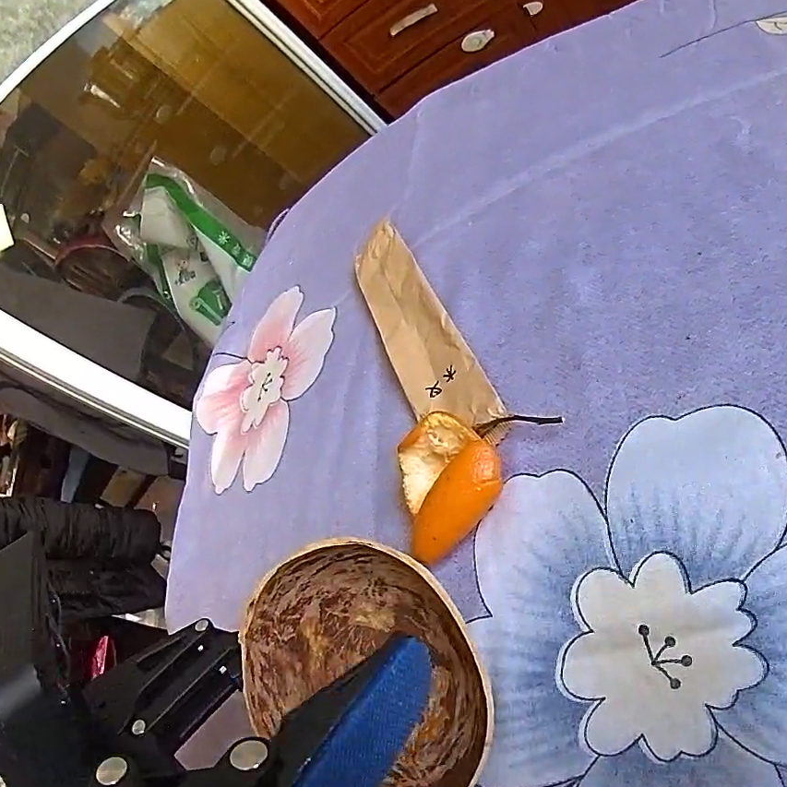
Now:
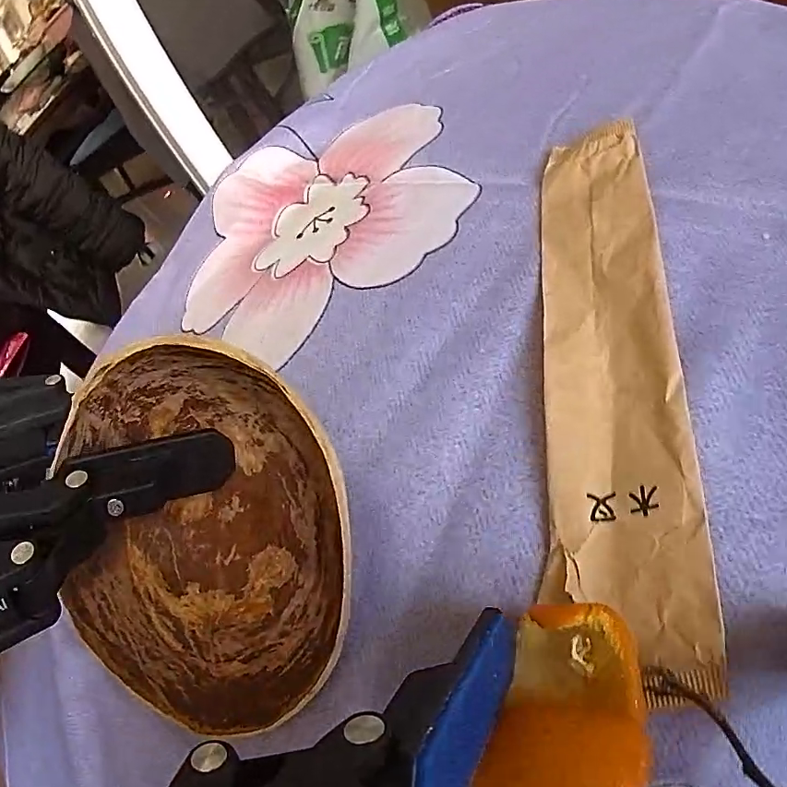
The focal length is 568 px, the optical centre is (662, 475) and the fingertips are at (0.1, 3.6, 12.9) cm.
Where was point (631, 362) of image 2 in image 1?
[426, 324]
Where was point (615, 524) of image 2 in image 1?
[442, 391]
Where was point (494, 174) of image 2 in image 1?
[340, 295]
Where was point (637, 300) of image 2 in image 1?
[418, 297]
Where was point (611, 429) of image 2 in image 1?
[426, 356]
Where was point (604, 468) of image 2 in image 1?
[429, 373]
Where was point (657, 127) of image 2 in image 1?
[405, 212]
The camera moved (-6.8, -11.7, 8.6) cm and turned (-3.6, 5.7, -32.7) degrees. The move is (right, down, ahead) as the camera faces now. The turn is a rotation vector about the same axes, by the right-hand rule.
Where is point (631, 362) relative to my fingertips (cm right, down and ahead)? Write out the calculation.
Same point in image 1: (426, 324)
Lens distortion: too large to triangulate
Depth ≈ 15.3 cm
Right of the camera = (x − centre x) × depth / focal length = (631 − 662) × 15.3 / 568 = -0.8 cm
Down from the camera = (y − centre y) × depth / focal length = (362 − 475) × 15.3 / 568 = -3.0 cm
Offset = (right, down, depth) − fingertips = (-0.8, -3.0, 15.3) − (0.1, 3.6, 12.9) = (-0.9, -6.6, 2.4) cm
Between the fingers? no
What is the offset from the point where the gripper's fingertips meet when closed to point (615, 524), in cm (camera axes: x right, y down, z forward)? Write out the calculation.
Same point in image 1: (442, 391)
Lens distortion: too large to triangulate
Depth ≈ 13.5 cm
Right of the camera = (x − centre x) × depth / focal length = (615 − 662) × 13.5 / 568 = -1.1 cm
Down from the camera = (y − centre y) × depth / focal length = (524 − 475) × 13.5 / 568 = 1.2 cm
Offset = (right, down, depth) − fingertips = (-1.1, 1.2, 13.5) − (0.1, 3.6, 12.9) = (-1.2, -2.4, 0.6) cm
Between the fingers? no
